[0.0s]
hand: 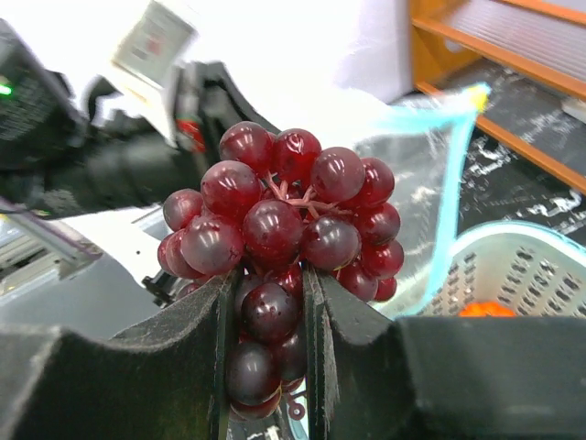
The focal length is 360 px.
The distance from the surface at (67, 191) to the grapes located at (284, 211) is seventeen centimetres.
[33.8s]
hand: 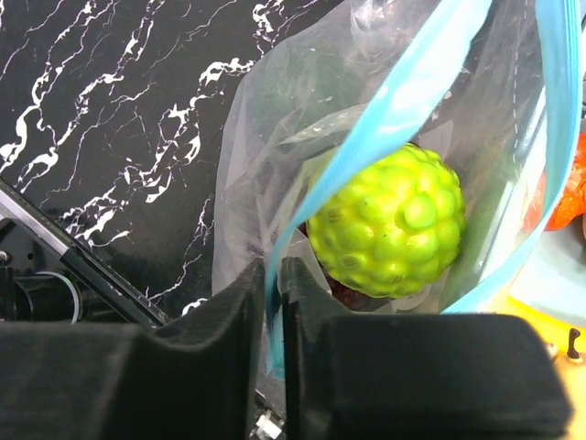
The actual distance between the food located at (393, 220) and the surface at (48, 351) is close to twelve centimetres.
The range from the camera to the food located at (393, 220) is fourteen centimetres.
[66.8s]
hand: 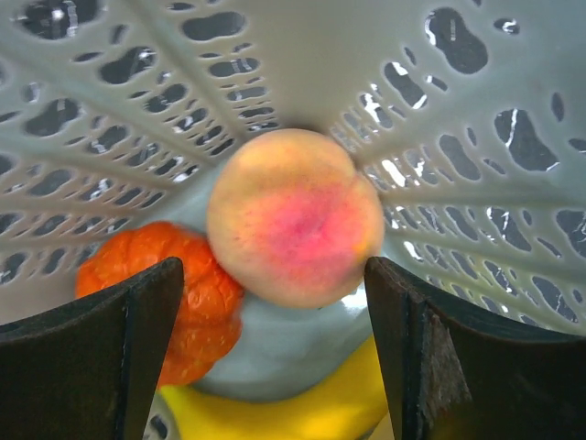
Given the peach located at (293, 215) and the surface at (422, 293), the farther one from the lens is the peach located at (293, 215).
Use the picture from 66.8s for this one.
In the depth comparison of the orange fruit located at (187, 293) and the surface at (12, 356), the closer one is the surface at (12, 356).
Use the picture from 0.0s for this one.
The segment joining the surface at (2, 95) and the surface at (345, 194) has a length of sixteen centimetres.
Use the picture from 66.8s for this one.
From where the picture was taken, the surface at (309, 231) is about fourteen centimetres away.
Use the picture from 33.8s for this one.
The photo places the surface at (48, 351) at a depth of three centimetres.
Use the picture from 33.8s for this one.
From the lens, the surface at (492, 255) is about fourteen centimetres away.
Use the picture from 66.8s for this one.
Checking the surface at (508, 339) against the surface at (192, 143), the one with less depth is the surface at (508, 339).
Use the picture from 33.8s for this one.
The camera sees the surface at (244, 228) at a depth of thirty-one centimetres.
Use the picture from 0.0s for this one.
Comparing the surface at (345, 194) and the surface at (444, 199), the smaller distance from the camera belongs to the surface at (345, 194).
